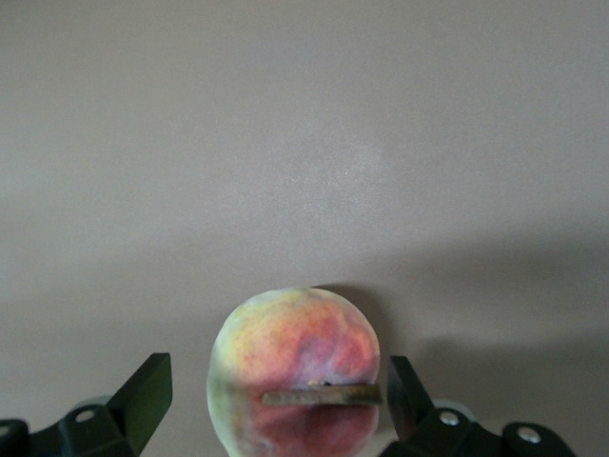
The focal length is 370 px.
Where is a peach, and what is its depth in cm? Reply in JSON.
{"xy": [290, 338], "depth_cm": 14.4}
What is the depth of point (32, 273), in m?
0.27
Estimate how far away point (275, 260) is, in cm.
21.3
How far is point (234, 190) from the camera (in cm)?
22.0
